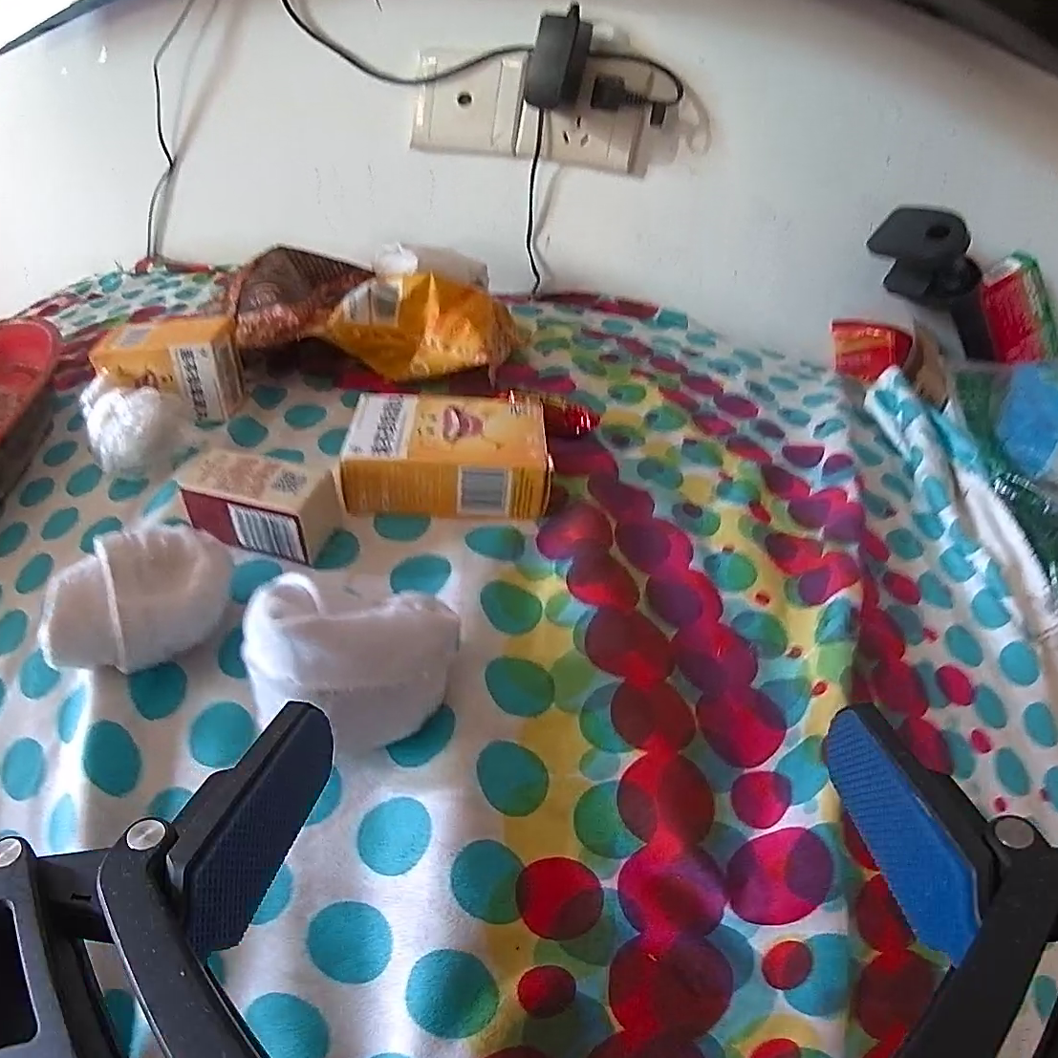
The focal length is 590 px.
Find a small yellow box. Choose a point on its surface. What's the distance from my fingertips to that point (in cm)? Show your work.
Where the fingertips would meet: at (585, 697), depth ≈ 12.9 cm
Small yellow box: at (415, 455), depth ≈ 22.6 cm
Ahead = object depth - fingertip depth = 22.6 - 12.9 = 9.7 cm
Right of the fingertips ≈ -6.7 cm
Down from the fingertips ≈ -6.8 cm
Straight-line distance = sqrt(ahead^2 + right^2 + down^2) = sqrt(9.7^2 + (-6.7)^2 + (-6.8)^2) = 13.6 cm
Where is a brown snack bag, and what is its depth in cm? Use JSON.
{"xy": [287, 287], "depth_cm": 28.3}
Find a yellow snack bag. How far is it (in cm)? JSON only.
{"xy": [425, 326], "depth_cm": 30.9}
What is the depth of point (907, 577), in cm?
26.0
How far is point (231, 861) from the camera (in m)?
0.06
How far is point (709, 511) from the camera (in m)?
0.27
